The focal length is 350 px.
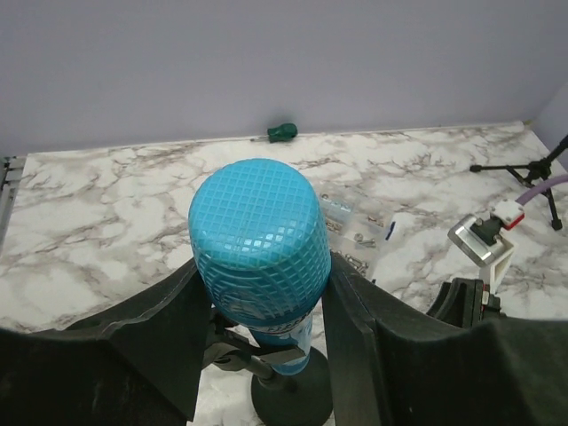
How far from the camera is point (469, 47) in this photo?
0.651 meters

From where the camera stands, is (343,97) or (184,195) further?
(343,97)

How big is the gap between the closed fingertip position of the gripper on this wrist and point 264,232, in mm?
56

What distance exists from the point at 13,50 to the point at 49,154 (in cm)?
19.1

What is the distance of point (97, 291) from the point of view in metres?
0.499

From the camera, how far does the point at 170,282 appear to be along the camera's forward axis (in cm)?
10.6

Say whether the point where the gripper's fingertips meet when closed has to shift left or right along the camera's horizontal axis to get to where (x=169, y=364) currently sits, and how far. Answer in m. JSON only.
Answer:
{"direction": "left", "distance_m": 0.022}

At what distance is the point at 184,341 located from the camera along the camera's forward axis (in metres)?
0.097

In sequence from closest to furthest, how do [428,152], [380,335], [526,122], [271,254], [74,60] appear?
[380,335]
[271,254]
[74,60]
[428,152]
[526,122]

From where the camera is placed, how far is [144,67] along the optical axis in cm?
55.5

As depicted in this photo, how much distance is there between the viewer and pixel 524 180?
0.712 metres

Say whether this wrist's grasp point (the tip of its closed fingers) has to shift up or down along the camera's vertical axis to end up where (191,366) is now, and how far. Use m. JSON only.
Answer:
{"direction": "down", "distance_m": 0.026}

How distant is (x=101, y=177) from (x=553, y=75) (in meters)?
0.963

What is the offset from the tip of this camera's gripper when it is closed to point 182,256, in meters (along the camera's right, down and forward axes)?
(-0.157, 0.044, 0.397)

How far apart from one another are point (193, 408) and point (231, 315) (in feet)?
0.098

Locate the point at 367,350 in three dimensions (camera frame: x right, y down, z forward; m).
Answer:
(0.015, 0.024, 0.063)

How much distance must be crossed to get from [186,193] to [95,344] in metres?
0.582

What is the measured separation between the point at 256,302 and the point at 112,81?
58.8 cm

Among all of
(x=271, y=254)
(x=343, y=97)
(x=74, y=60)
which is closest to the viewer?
(x=271, y=254)

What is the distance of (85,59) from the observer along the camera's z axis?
20.66 inches

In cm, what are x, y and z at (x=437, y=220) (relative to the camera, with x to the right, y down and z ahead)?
(28.2, 0.6, 64.8)

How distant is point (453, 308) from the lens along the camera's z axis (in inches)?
9.41

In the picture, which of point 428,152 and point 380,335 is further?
point 428,152

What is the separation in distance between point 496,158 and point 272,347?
30.32 inches

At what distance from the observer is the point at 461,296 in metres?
0.239

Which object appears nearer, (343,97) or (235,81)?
(235,81)

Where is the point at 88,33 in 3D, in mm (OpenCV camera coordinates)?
(-285, -264, 494)
